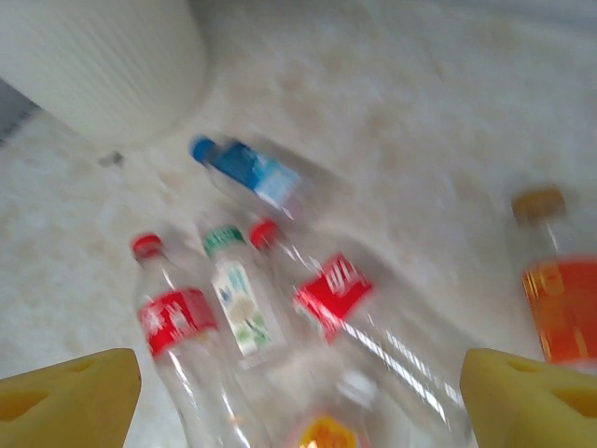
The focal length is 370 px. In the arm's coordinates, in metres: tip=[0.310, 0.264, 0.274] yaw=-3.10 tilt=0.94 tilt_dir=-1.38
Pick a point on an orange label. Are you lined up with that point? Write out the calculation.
Orange label: at (561, 288)
Where the gripper would land if it went straight down: (355, 399)
Offset right in the picture ≈ 0.159 m
Offset up in the picture ≈ 0.072 m
Picture right, in the arm's axes = (cos(yaw), sin(yaw)) = (cos(-3.10), sin(-3.10)) = (-0.999, -0.042)
Picture up, in the arm's axes = (-sin(yaw), cos(yaw)) = (0.042, -0.999)
Move = offset right · picture right + offset up · picture up = 0.159 · (-0.999, -0.042) + 0.072 · (0.042, -0.999) = (-0.156, -0.079) m
New position = tip + move = (0.310, 0.264) + (-0.156, -0.079) = (0.154, 0.185) m
Distance to move = √((-0.156)² + (-0.079)²) = 0.175 m
Lined up (within 0.02 m)? 0.175 ≥ 0.02, so no
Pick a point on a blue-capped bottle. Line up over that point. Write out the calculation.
Blue-capped bottle: at (270, 189)
Where the gripper would land if it went straight down: (355, 399)
Offset right in the picture ≈ -0.066 m
Offset up in the picture ≈ 0.186 m
Picture right, in the arm's axes = (cos(yaw), sin(yaw)) = (cos(-3.10), sin(-3.10)) = (-0.999, -0.042)
Picture up, in the arm's axes = (-sin(yaw), cos(yaw)) = (0.042, -0.999)
Move = offset right · picture right + offset up · picture up = -0.066 · (-0.999, -0.042) + 0.186 · (0.042, -0.999) = (0.074, -0.183) m
New position = tip + move = (0.310, 0.264) + (0.074, -0.183) = (0.384, 0.081) m
Distance to move = √(0.074² + (-0.183)²) = 0.197 m
Lined up before moving (within 0.02 m)? 0.197 ≥ 0.02, so no
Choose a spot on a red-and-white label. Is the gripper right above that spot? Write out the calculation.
Red-and-white label: at (179, 315)
Where the gripper would land if it went straight down: (355, 399)
Offset right in the picture ≈ -0.144 m
Offset up in the picture ≈ 0.068 m
Picture right, in the arm's axes = (cos(yaw), sin(yaw)) = (cos(-3.10), sin(-3.10)) = (-0.999, -0.042)
Picture up, in the arm's axes = (-sin(yaw), cos(yaw)) = (0.042, -0.999)
Move = offset right · picture right + offset up · picture up = -0.144 · (-0.999, -0.042) + 0.068 · (0.042, -0.999) = (0.147, -0.062) m
New position = tip + move = (0.310, 0.264) + (0.147, -0.062) = (0.457, 0.202) m
Distance to move = √(0.147² + (-0.062)²) = 0.160 m
Lined up (within 0.02 m)? 0.160 ≥ 0.02, so no
